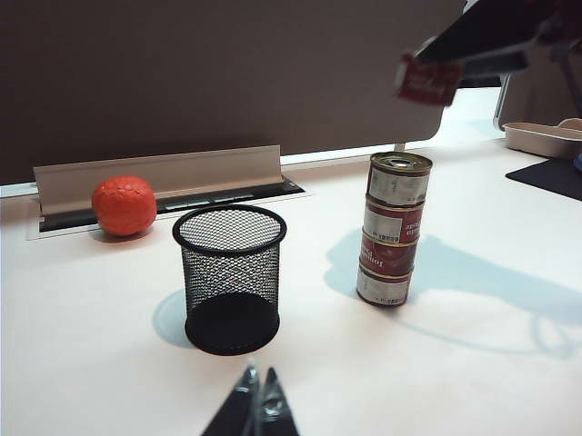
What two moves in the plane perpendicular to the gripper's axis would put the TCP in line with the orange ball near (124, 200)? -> left by 0.196 m, down by 0.133 m
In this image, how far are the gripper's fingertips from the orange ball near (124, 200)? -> 0.432 m
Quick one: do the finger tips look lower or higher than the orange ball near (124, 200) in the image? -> lower
